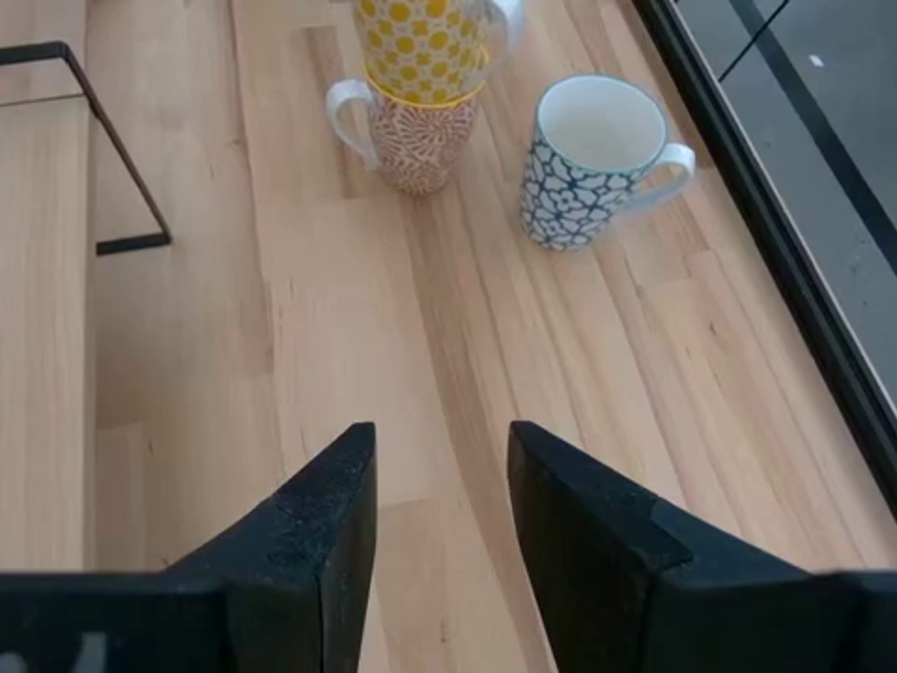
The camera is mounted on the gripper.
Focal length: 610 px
Where is the white mug located at column 602, row 146 left-right relative to the gripper fingers, and how far in meters? Reply in plain English.
Close to 0.130m right.

tool tip to the red-patterned mug located at column 419, row 133, distance please
Answer in meters. Reply in plain English.
Estimated at 0.354m.

Would moving the gripper 0.16m in its pointing direction leave it still before the white mug located at column 602, row 146?
Yes

Determine, in the wrist camera frame, whether the TCP must shift up or down to point straight at the yellow dotted mug located at column 423, row 36. Reply in plain English.
It's up.

What's the image-vertical offset of the white mug located at column 602, row 146 from the gripper's line in the wrist camera in meters? Reply in plain English.
Nudge it 0.036m up.

